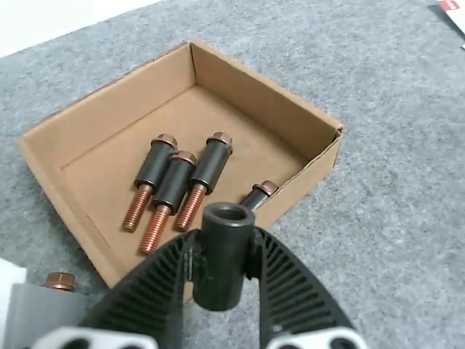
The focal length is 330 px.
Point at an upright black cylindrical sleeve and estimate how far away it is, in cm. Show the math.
Pixel: (223, 262)
Edges: (208, 310), (232, 203)
Size in the image = √((232 − 208)² + (310 − 203)²) = 110 px
True size ≈ 4.0 cm
Depth = focal length × true size / size in the image = 330 × 4.0 / 110 = 12.0 cm
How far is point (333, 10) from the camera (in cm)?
35.0
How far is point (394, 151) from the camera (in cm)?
22.5
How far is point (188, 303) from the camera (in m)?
0.176
